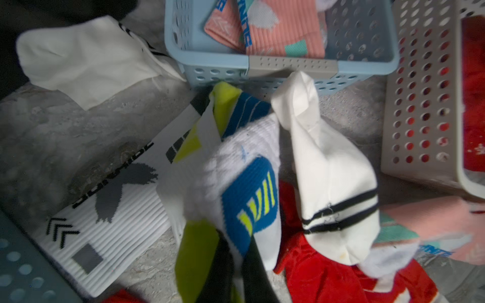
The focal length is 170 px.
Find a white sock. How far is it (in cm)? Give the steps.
Position in the image: (337, 183)
Endpoints: (306, 74), (355, 263)
Apparent size = sqrt((355 - 306)^2 + (263 - 74)^2) = 195 px
Real size ≈ 15.3 cm
Depth = focal length * real size / apparent size = 170 * 15.3 / 195 = 13.3 cm
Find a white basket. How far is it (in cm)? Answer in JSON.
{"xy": [423, 120], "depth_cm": 19.0}
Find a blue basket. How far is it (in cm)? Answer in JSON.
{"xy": [362, 54], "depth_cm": 18.4}
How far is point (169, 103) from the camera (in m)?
0.206
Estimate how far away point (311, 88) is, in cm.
12.7
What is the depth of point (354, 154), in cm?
13.8
